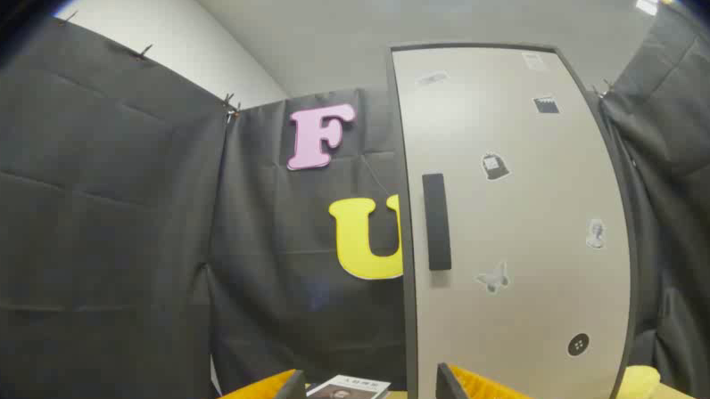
Input: Determine whether point (x=141, y=247) or point (x=293, y=176) is closer to the camera.
Output: Point (x=141, y=247).
Input: Estimate how far from the lens the black vertical handle is. If it isn't there, say "null".
Output: About 385 millimeters.
Input: Which of the tall grey cabinet at pixel (x=515, y=242) and point (x=359, y=165) is at the greater distance from the camera? If it isn't there, say "null".
Output: Point (x=359, y=165).
